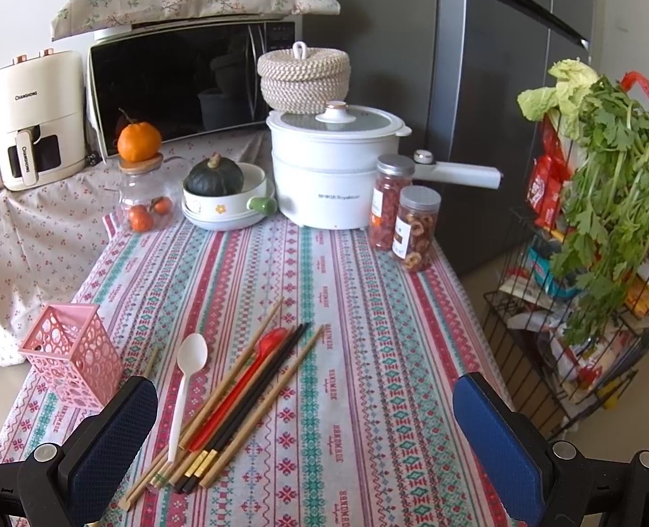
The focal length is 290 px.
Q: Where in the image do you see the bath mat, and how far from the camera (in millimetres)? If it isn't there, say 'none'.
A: none
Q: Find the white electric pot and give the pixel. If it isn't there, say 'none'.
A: 330,180
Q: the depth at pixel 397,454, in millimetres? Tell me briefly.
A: The camera is separated from pixel 397,454 by 294 mm.
